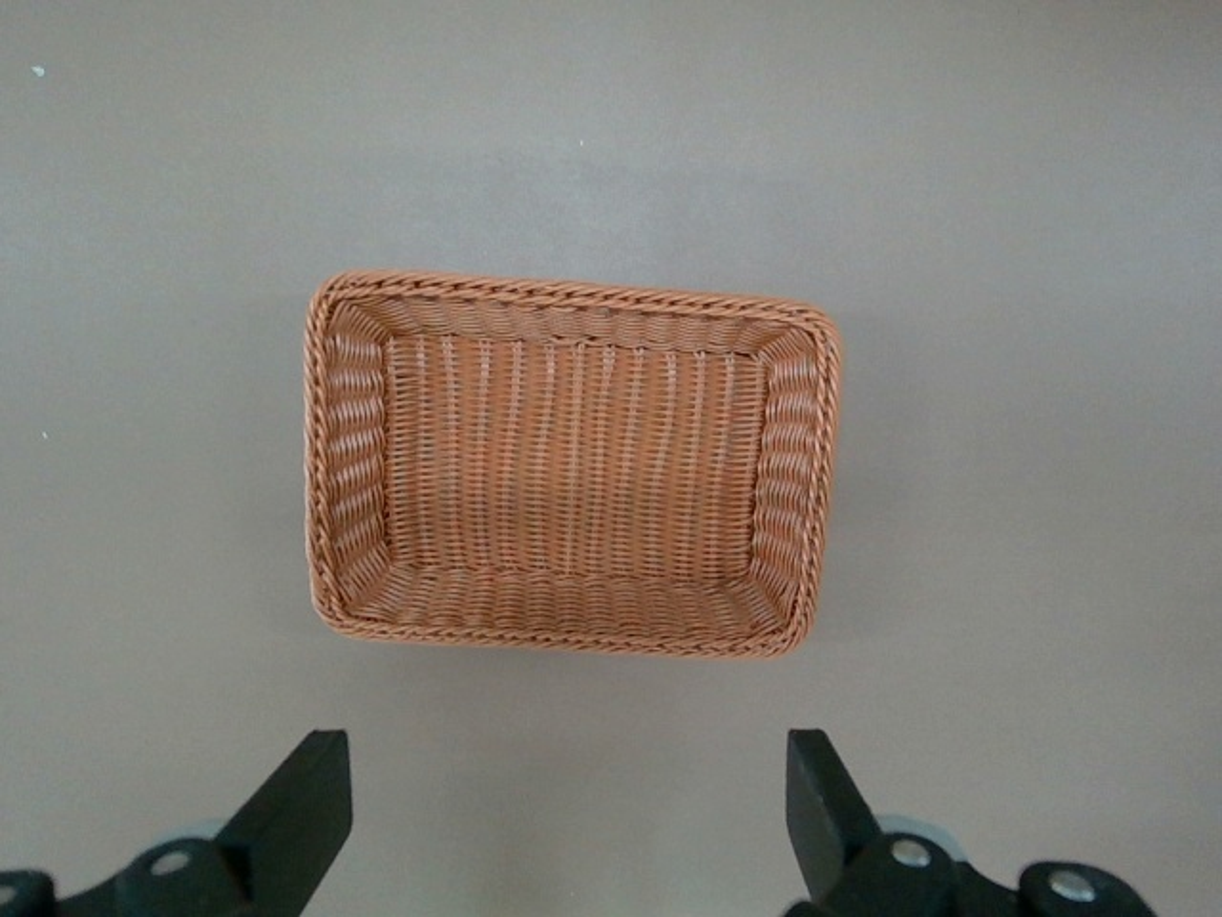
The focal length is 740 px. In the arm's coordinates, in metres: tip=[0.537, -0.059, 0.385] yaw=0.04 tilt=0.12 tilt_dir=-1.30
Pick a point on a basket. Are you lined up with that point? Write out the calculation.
Basket: pixel (566, 467)
Going straight down, the gripper lands at: (588, 446)
Gap right in the image ≈ -0.017 m
Gap up in the image ≈ -0.014 m
Image right, in the arm's axes = (cos(yaw), sin(yaw)) = (cos(0.04), sin(0.04)) = (0.999, 0.040)
Image up, in the arm's axes = (-sin(yaw), cos(yaw)) = (-0.040, 0.999)
Move = gap right · image right + gap up · image up = -0.017 · (0.999, 0.040) + (-0.014) · (-0.040, 0.999) = (-0.016, -0.015) m
Goal = tip + move = (0.537, -0.059) + (-0.016, -0.015) = (0.521, -0.074) m
Distance to move = √((-0.016)² + (-0.015)²) = 0.022 m
Lined up (within 0.02 m)? 0.022 ≥ 0.02, so no
